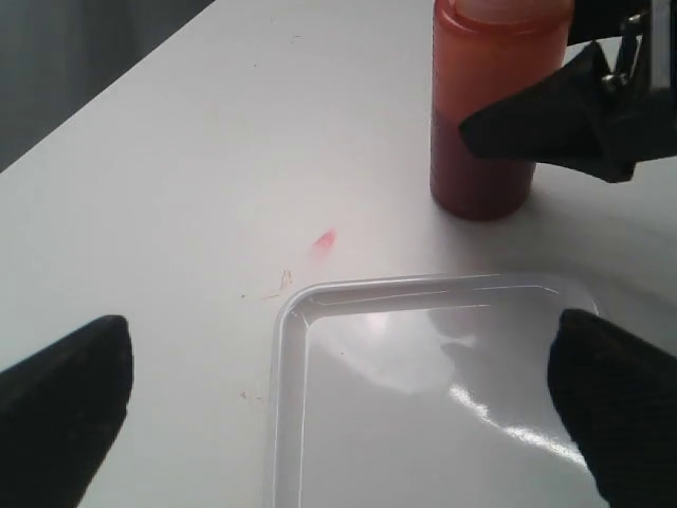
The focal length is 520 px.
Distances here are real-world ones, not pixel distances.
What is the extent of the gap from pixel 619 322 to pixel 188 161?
0.34 m

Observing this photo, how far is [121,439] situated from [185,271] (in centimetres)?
11.7

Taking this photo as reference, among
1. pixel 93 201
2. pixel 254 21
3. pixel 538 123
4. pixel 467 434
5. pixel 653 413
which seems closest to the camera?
pixel 653 413

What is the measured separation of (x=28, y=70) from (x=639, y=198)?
1045 millimetres

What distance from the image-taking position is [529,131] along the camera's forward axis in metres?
0.25

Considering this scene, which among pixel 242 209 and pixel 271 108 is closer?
pixel 242 209

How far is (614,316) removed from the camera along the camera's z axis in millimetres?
318

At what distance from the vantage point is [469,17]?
0.27 meters

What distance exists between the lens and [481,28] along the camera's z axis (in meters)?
0.27

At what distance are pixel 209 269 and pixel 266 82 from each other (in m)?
0.22

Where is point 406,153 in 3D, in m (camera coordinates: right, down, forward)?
(0.057, -0.062, 0.423)

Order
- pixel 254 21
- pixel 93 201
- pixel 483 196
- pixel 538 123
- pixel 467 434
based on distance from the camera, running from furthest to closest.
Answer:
pixel 254 21 > pixel 93 201 > pixel 483 196 > pixel 467 434 > pixel 538 123

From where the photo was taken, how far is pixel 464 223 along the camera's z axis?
373 mm

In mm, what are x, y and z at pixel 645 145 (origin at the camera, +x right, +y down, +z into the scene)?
(119, -33, 202)

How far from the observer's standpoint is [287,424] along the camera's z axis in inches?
11.70

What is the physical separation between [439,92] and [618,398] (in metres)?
0.26

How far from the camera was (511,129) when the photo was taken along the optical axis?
0.835ft

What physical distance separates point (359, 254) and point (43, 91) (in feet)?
3.08

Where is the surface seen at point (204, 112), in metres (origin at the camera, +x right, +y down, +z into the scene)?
(-0.123, -0.110, 0.489)

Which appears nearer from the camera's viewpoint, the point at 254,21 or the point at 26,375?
the point at 26,375

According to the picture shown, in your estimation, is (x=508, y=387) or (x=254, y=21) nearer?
(x=508, y=387)

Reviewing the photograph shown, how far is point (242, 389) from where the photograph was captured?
31.5 centimetres

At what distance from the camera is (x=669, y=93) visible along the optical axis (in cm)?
18.4
